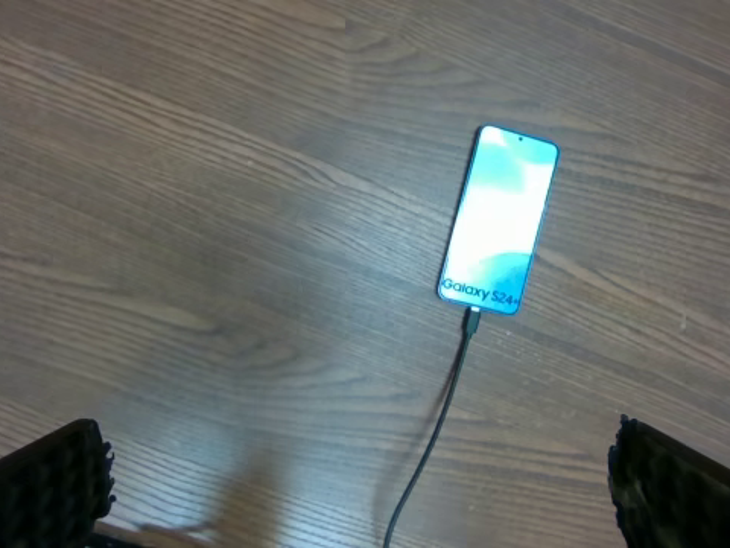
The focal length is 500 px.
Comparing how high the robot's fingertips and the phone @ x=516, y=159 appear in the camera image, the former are lower.
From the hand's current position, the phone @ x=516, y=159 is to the right.
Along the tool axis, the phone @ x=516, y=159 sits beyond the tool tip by 0.361 m.
